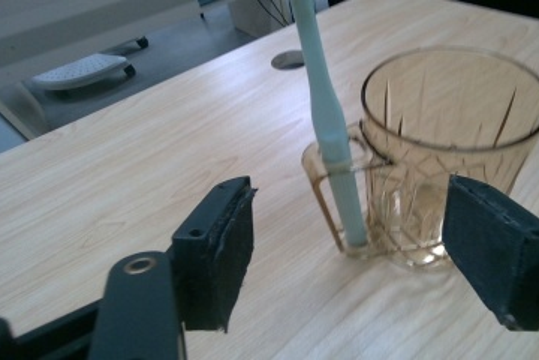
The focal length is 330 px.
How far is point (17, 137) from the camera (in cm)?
117.9
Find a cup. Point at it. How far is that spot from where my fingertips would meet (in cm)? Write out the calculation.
Where the fingertips would meet: pixel (342, 201), depth ≈ 11.4 cm
Cup: pixel (458, 102), depth ≈ 17.8 cm
Forward = object depth - fingertip depth = 17.8 - 11.4 = 6.4 cm
Right of the fingertips ≈ 7.0 cm
Down from the fingertips ≈ -5.0 cm
Straight-line distance = sqrt(forward^2 + right^2 + down^2) = sqrt(6.4^2 + 7.0^2 + (-5.0)^2) = 10.7 cm
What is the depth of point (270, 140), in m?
0.291
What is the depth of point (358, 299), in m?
0.185
